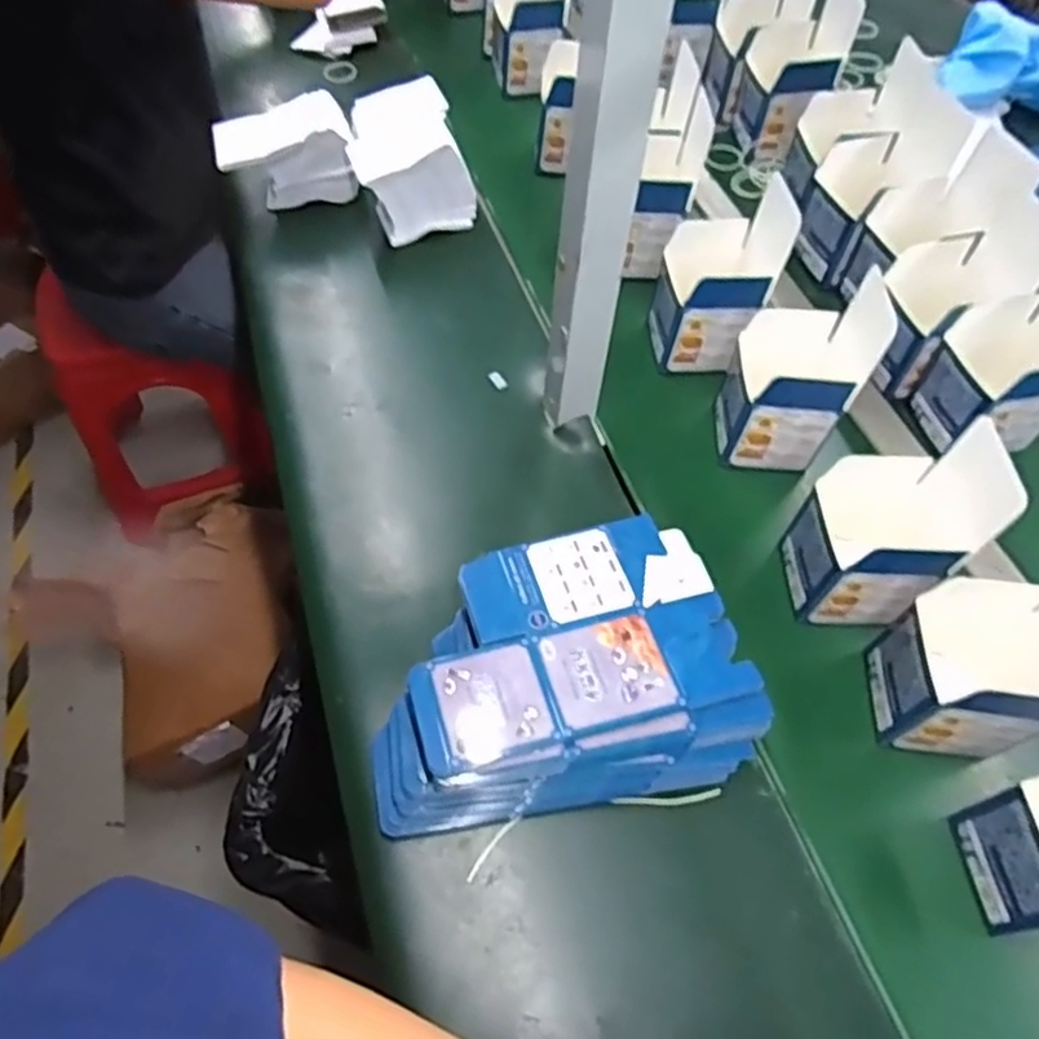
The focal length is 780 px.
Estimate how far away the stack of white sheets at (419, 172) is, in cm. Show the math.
Edges: (384, 88), (433, 233)
Actual span ≈ 18.5 cm
Span in the image = √((433 - 384)² + (233 - 88)²) = 153 px
Depth = focal length × actual span / span in the image = 780 × 18.5 / 153 = 94.3 cm
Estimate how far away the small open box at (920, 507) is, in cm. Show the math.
Edges: (792, 601), (1000, 434)
Actual span ≈ 20.7 cm
Span in the image = √((1000 - 792)² + (601 - 434)²) = 267 px
Depth = focal length × actual span / span in the image = 780 × 20.7 / 267 = 60.5 cm
